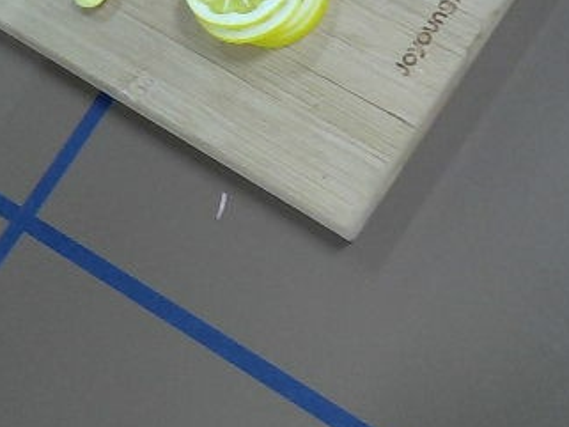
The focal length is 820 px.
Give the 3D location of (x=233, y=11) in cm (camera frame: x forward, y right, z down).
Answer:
(42.9, -2.5, -10.3)

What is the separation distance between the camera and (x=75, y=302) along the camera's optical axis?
43.9cm

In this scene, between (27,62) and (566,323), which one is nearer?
(566,323)

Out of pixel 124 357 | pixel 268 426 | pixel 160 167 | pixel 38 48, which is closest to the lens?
pixel 268 426

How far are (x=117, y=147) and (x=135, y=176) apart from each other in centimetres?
2.1

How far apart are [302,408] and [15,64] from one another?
0.862ft

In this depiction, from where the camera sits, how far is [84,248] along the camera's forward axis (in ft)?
1.467

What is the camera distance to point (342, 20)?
0.432 metres

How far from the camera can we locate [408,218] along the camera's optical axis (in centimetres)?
40.4

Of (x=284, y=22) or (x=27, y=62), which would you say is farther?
(x=27, y=62)

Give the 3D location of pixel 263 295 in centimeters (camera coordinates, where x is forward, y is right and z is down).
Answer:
(41.2, -1.0, 4.1)

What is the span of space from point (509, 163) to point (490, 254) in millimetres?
48

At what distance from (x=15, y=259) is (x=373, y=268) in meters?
0.193

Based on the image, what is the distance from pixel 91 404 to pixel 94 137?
0.145 metres

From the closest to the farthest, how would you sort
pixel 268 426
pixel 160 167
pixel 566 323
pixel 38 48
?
pixel 566 323
pixel 268 426
pixel 160 167
pixel 38 48

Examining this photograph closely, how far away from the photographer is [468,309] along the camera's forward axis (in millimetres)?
381

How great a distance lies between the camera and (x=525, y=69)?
1.350ft

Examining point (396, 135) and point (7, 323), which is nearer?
point (396, 135)

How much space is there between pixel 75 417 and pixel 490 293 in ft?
0.698

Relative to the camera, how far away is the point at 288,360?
398 mm

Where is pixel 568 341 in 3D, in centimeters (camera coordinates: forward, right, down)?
(36.4, 13.0, 5.9)

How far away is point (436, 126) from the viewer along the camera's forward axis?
41.4 centimetres

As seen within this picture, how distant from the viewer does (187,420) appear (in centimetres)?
40.2
